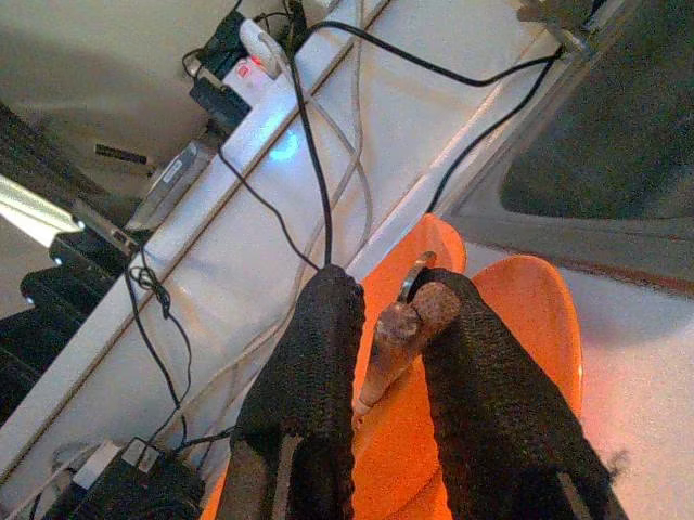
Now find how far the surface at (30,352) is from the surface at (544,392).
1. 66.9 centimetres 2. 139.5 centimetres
1
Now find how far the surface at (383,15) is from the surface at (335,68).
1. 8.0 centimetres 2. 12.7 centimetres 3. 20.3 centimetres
1
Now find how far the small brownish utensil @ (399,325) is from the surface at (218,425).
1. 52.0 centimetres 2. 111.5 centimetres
1
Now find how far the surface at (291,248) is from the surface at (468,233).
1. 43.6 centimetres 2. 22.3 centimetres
2
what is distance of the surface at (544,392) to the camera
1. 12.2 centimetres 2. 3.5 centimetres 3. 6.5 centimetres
3
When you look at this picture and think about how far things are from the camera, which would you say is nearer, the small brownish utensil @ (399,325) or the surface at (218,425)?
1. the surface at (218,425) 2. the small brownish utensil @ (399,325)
2
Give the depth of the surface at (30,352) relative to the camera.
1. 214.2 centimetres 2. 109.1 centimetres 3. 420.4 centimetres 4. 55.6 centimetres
4
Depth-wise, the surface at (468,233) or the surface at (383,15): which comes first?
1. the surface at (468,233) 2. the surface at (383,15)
1
